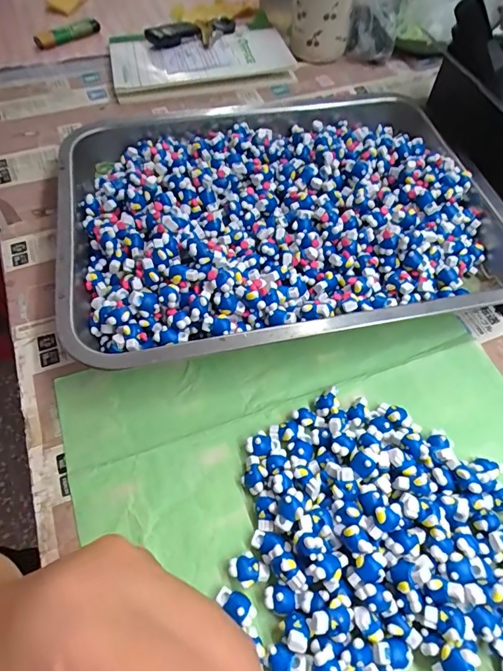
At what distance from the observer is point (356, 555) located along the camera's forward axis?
0.224 metres

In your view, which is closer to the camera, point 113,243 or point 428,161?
point 113,243

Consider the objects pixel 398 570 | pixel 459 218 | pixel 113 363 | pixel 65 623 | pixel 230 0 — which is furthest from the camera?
pixel 230 0

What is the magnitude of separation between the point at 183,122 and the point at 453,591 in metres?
0.411

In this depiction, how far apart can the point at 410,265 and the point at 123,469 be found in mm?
247

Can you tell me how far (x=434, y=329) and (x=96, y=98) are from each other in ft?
1.377

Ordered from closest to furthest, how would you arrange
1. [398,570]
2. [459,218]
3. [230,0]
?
[398,570] → [459,218] → [230,0]

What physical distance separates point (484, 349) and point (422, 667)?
0.207 metres

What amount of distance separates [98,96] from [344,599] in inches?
20.05

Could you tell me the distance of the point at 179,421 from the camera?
0.283m

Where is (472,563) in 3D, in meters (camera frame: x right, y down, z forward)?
(0.116, 0.119, 0.223)

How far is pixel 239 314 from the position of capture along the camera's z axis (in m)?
0.291

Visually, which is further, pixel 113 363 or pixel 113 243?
pixel 113 243

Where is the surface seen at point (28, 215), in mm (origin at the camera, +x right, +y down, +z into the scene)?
(-205, -110, 392)

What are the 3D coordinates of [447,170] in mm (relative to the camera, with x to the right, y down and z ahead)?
(162, -136, 352)

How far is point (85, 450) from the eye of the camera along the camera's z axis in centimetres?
27.1

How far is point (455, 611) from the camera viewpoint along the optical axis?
213mm

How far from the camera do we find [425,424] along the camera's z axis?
280 mm

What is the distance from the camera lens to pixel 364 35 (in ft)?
1.542

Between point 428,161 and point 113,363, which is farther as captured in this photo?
point 428,161

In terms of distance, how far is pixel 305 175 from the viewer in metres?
0.354

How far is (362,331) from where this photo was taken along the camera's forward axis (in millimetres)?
324

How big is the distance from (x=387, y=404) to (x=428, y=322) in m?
0.085
